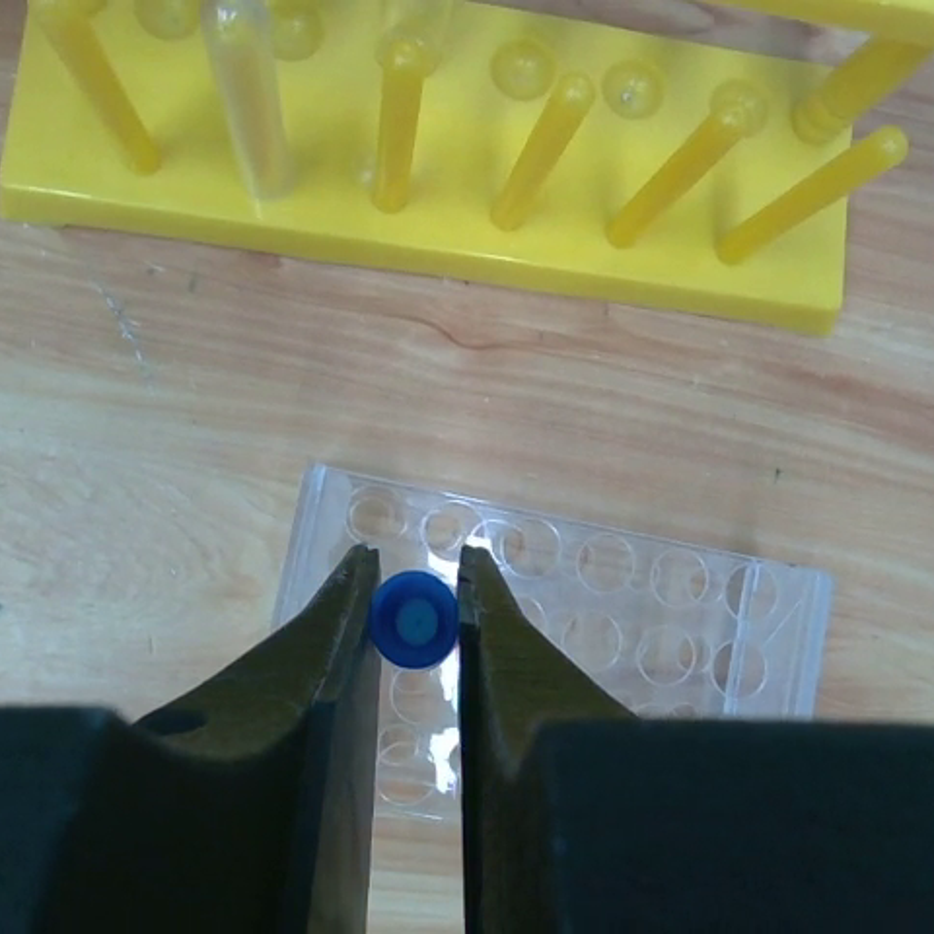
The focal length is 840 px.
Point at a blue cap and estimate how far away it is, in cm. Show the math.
Pixel: (415, 604)
Opposite edges: (414, 571), (414, 668)
Apparent size = 668 - 571 = 97 px
True size ≈ 1.4 cm
Depth = focal length * true size / apparent size = 840 * 1.4 / 97 = 12.1 cm
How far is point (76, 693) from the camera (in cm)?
21.5
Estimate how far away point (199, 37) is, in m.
0.22
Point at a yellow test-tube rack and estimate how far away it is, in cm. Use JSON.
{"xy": [438, 137], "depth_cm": 22.5}
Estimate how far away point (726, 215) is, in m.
0.23
